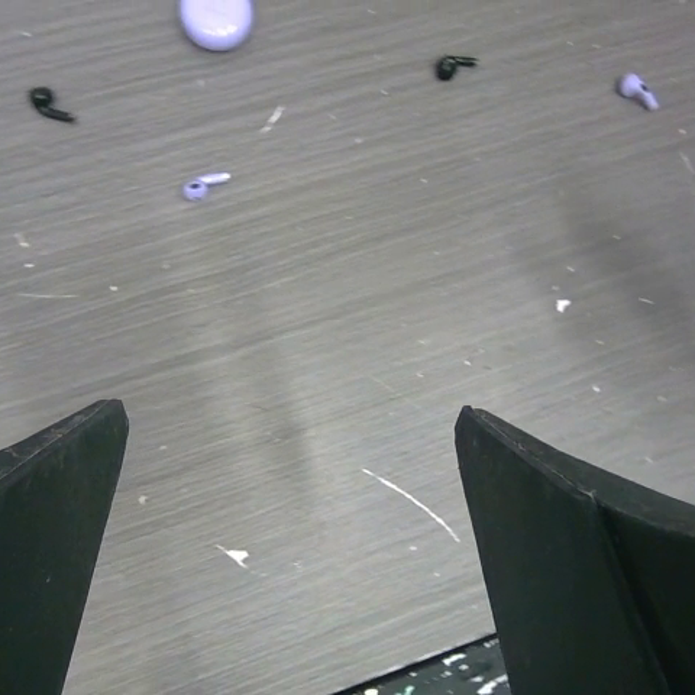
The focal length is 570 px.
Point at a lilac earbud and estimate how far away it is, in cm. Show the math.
Pixel: (630, 86)
Endpoints: (621, 77), (654, 110)
Apparent size = √((654 - 621)² + (110 - 77)²) = 47 px
True size ≈ 3.5 cm
Depth = focal length · true size / apparent size = 570 · 3.5 / 47 = 42.4 cm
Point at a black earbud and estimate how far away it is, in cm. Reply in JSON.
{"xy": [41, 94], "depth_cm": 36.8}
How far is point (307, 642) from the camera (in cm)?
35.3
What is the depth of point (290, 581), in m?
0.356
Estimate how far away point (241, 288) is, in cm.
37.5
